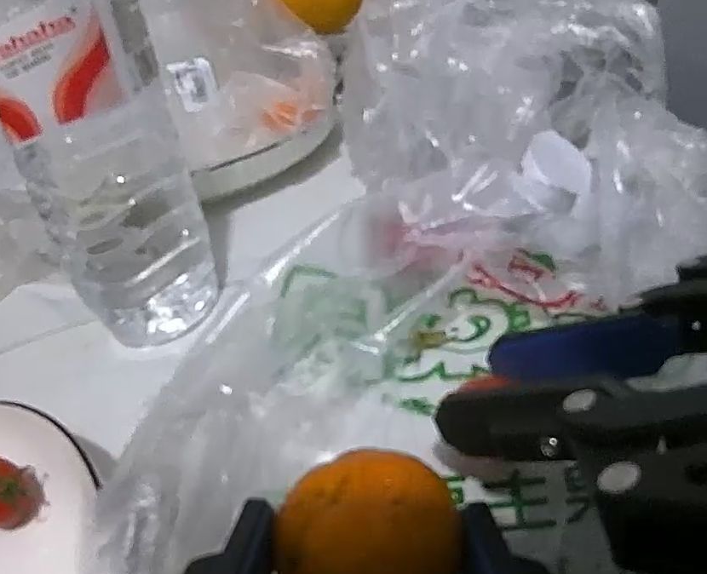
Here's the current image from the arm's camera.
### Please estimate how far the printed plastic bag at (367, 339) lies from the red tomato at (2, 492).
14.7cm

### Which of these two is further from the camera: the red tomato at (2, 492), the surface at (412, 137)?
The surface at (412, 137)

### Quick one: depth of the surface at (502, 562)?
8.5cm

